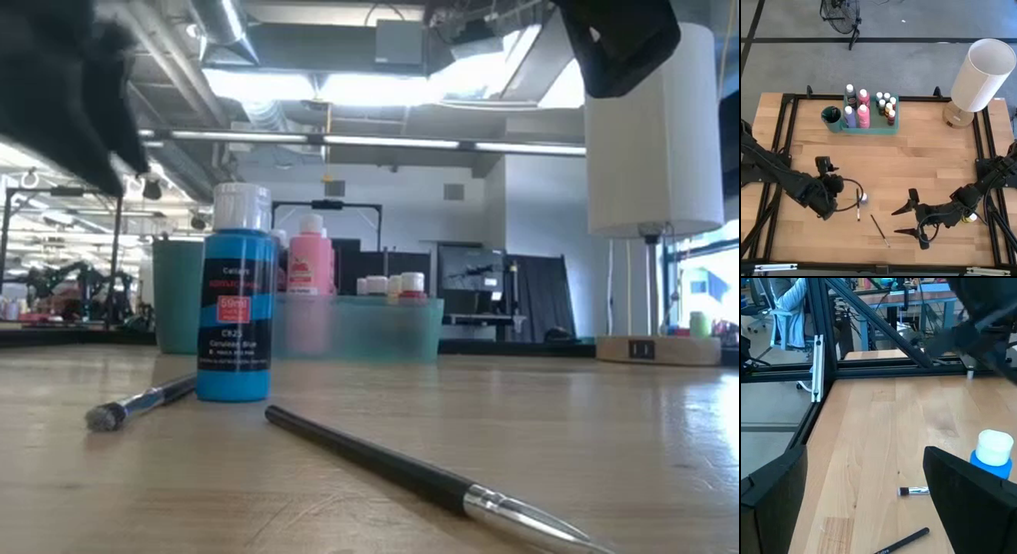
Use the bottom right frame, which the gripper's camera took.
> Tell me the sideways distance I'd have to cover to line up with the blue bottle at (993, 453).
0.117m right.
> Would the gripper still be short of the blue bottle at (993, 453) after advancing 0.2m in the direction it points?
No.
